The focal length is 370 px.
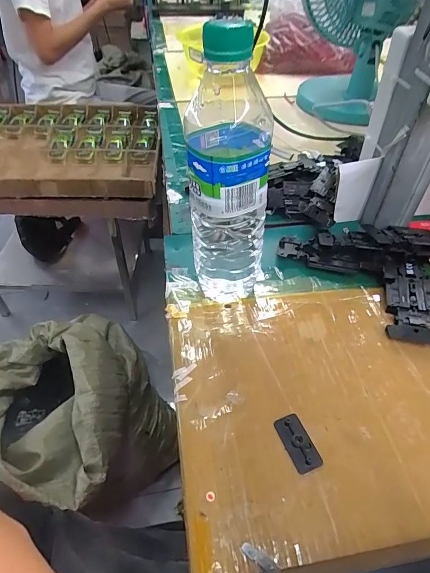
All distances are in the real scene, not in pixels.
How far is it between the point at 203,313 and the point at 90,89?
122.3cm

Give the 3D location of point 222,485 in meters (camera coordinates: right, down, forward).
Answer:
(0.005, 0.138, 0.253)

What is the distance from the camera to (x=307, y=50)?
800 mm

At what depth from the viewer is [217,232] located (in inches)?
12.19

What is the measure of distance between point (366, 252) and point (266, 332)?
0.511ft

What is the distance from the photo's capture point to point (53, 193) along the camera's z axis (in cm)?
88.2

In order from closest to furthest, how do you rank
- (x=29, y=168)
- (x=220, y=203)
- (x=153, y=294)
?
(x=220, y=203)
(x=29, y=168)
(x=153, y=294)

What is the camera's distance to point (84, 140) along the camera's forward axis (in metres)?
1.014

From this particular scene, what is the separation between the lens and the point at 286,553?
8.90 inches

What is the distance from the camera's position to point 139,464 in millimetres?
853

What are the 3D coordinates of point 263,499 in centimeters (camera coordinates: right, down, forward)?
(3.3, 14.4, 24.7)

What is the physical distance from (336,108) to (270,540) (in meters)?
0.644

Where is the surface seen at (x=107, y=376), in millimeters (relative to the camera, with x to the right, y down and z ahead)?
(-219, 184, 746)

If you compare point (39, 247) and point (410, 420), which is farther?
point (39, 247)

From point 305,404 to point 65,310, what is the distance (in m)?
1.240

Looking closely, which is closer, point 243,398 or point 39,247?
point 243,398

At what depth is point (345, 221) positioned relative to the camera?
459 mm

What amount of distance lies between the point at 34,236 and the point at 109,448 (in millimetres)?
1030

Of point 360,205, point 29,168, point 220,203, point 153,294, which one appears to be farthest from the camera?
point 153,294

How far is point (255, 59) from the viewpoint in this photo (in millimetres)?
784

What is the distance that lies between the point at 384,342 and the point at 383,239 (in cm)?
11.7

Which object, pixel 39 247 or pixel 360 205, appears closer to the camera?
pixel 360 205

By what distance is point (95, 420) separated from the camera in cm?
66.9
